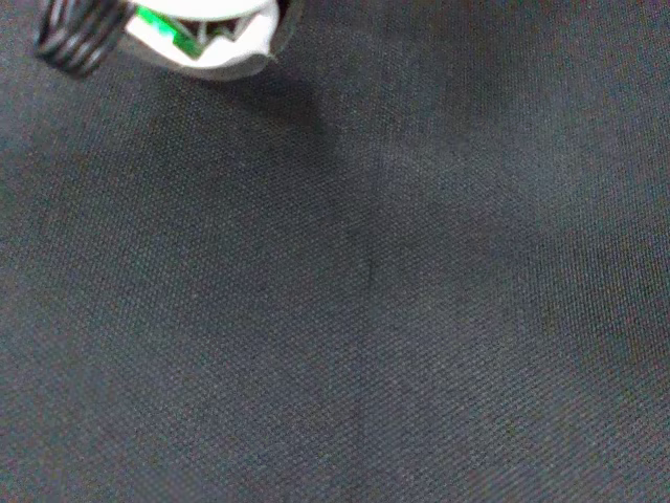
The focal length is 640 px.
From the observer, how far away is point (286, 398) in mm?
101

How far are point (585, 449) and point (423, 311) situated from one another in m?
0.034

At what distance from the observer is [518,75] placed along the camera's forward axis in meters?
0.139

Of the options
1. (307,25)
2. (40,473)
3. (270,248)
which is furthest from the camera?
(307,25)

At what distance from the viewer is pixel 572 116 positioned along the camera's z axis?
13.5cm

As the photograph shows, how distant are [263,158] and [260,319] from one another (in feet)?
0.105

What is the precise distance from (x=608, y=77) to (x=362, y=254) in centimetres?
7.3

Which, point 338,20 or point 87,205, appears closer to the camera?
point 87,205

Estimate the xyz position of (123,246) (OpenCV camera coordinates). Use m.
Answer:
(-0.036, -0.001, 0.109)

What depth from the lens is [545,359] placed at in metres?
0.110

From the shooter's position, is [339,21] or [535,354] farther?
[339,21]

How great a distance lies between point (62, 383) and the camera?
0.098 meters

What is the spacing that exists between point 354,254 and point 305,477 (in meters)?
0.039

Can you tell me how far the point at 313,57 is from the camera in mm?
134

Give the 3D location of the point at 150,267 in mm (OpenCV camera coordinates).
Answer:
(-32, 3, 108)

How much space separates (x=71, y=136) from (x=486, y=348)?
8.3 centimetres

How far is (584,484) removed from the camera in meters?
0.101

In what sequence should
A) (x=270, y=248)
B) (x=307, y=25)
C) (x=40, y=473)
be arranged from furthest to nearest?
1. (x=307, y=25)
2. (x=270, y=248)
3. (x=40, y=473)

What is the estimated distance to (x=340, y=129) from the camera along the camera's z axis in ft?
0.414

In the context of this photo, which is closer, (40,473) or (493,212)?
(40,473)

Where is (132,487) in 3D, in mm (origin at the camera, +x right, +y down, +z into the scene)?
(-29, 34, 92)

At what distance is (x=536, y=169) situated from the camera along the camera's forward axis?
128 mm
